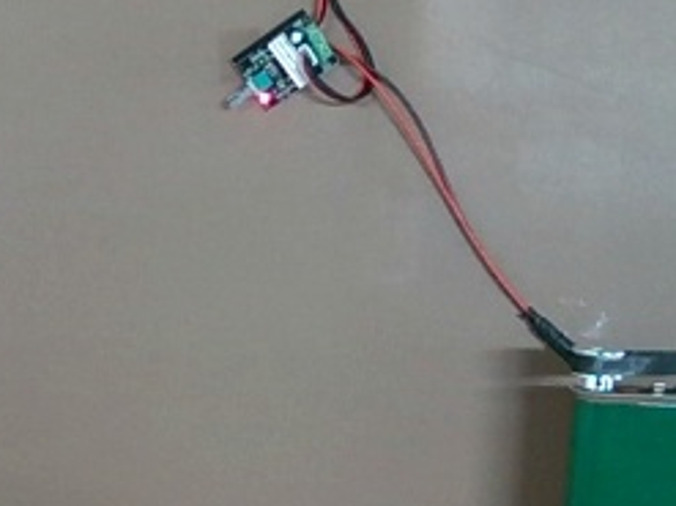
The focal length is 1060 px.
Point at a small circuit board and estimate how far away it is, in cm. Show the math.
Location: (288, 58)
Edge pixels: (226, 101), (323, 34)
Size in pixels = sqrt((323 - 226)**2 + (101 - 34)**2) = 118 px
True size ~ 6.5 cm
Depth = focal length * true size / size in pixels = 1060 * 6.5 / 118 = 58.4 cm
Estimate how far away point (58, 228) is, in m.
0.607
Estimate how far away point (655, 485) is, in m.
0.563
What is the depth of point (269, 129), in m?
0.604
